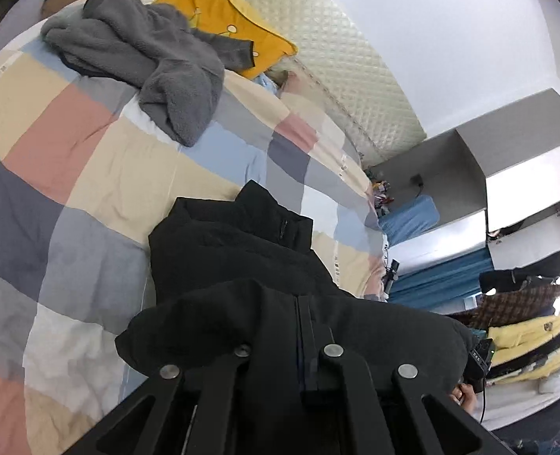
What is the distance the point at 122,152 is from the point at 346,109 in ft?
3.803

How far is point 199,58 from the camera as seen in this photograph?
0.502 m

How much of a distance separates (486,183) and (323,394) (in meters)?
1.509

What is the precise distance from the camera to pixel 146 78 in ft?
1.350

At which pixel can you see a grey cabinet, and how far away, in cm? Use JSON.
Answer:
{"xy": [485, 167], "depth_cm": 96.4}

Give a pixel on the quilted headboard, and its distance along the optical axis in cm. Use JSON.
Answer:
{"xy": [348, 73], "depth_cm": 100.0}

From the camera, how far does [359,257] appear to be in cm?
91.5

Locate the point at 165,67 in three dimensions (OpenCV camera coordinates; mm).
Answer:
(-262, -371, 417)

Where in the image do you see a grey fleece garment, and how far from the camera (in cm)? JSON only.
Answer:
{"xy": [152, 58], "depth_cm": 41.4}

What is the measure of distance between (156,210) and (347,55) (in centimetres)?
110.8

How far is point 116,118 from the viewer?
1.228 feet

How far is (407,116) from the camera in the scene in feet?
3.823

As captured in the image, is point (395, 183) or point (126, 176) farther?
point (395, 183)

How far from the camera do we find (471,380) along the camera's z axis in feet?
0.999

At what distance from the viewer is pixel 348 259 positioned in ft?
2.802

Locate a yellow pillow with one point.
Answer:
(227, 18)

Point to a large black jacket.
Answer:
[243,257]

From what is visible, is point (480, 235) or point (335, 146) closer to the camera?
point (335, 146)

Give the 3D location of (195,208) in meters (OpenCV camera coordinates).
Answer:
(-0.146, -0.033, 0.400)

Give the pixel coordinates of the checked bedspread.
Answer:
(74, 172)

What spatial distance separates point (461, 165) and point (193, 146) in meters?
1.796

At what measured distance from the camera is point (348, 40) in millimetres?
856

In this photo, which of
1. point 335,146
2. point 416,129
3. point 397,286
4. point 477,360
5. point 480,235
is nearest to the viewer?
point 477,360
